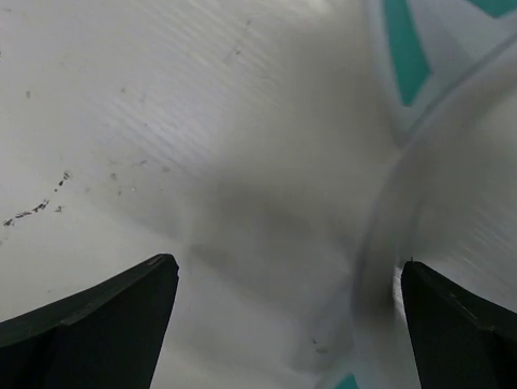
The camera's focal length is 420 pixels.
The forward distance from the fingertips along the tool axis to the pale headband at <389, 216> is 1.5 cm.
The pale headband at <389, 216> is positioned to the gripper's right.
